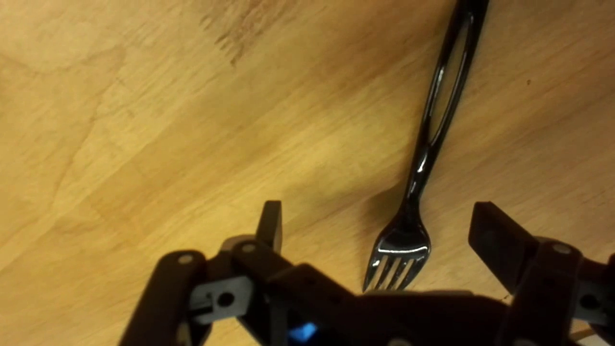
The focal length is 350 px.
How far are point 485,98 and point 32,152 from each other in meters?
0.220

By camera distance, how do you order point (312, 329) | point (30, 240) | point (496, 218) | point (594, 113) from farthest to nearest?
point (30, 240), point (594, 113), point (496, 218), point (312, 329)

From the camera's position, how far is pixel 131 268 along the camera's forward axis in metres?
0.207

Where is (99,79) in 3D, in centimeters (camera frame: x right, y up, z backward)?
(-9.5, 4.3, -16.0)

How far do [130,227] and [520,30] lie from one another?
0.212 m

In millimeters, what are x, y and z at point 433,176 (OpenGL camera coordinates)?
(63, -1, -179)

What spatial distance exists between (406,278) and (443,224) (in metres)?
0.036

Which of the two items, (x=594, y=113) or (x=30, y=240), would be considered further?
(x=30, y=240)

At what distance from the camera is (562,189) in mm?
181

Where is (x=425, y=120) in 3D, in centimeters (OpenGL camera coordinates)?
(5.4, 2.5, -16.3)

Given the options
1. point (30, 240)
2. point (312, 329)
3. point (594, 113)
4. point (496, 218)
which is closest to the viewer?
point (312, 329)

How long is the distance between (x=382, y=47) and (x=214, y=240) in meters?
0.133

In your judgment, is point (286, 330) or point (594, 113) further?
point (594, 113)

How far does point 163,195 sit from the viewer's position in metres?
0.185

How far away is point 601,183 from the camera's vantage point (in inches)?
7.07

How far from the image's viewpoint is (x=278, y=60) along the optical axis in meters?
0.155

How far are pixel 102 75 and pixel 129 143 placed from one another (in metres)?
0.033

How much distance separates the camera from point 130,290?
0.701ft

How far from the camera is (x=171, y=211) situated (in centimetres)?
18.9

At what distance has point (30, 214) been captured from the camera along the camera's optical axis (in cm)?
19.1

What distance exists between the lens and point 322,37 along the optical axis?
151 mm

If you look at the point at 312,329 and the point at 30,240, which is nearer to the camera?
the point at 312,329

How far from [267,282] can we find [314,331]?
2.0cm
